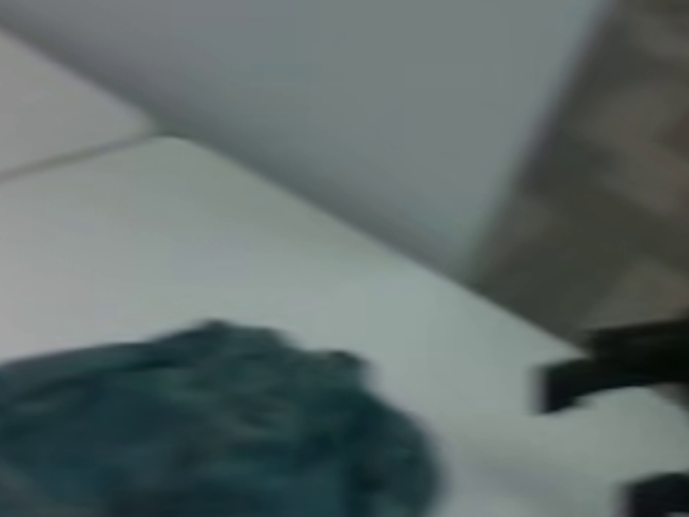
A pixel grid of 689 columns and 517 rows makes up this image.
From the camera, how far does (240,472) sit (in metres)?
0.534

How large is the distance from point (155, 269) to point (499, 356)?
0.620ft

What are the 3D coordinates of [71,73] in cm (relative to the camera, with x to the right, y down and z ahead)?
(-16.5, -11.2, 89.7)

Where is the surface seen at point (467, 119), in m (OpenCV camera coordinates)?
(0.071, -0.080, 0.847)

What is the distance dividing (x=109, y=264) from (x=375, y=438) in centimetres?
16.1

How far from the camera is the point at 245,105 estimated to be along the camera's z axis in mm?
891

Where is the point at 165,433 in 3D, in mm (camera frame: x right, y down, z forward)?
(-66, 65, 549)

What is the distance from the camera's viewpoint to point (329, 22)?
860 mm

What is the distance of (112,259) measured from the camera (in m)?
0.689

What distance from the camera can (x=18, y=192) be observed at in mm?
713

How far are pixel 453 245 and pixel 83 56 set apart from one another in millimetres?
260

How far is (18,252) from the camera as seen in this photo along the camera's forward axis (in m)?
0.656

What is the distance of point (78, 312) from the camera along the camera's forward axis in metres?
0.630

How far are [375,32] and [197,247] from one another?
19.3 cm

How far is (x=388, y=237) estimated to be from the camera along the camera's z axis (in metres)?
0.883

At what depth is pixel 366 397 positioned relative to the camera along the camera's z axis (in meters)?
0.630

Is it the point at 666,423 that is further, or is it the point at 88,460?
the point at 666,423

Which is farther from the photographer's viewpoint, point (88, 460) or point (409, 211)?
point (409, 211)

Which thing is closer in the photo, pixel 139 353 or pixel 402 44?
pixel 139 353

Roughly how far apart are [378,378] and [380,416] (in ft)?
0.223
